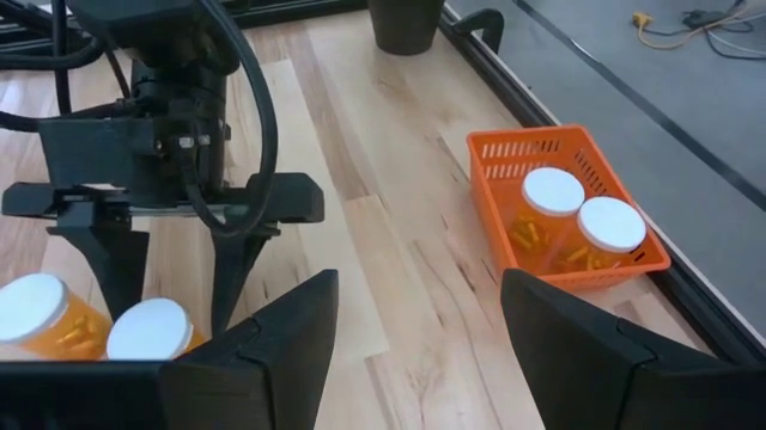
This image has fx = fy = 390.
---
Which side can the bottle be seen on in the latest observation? left
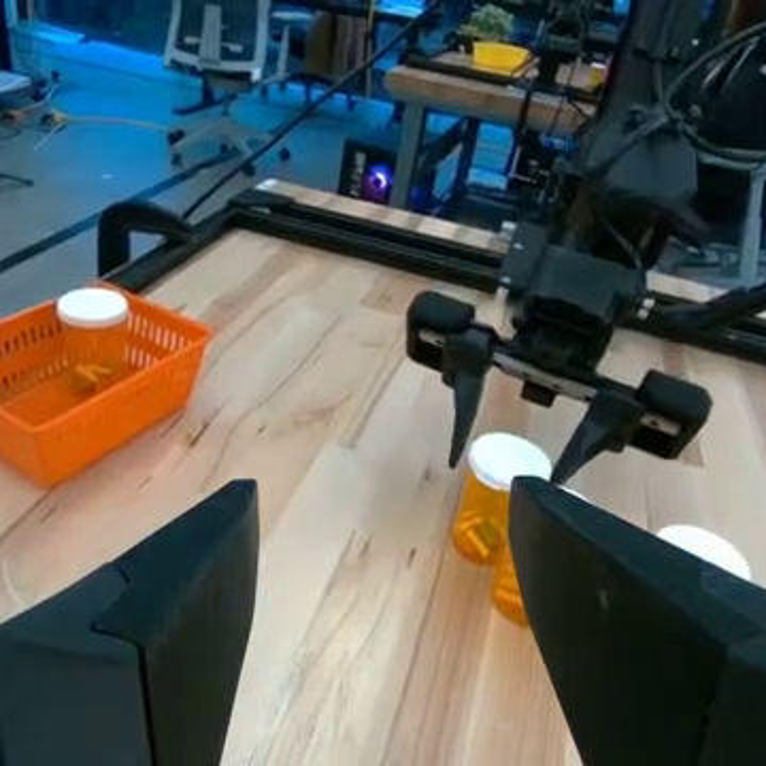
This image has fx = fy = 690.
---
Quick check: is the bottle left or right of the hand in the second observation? right
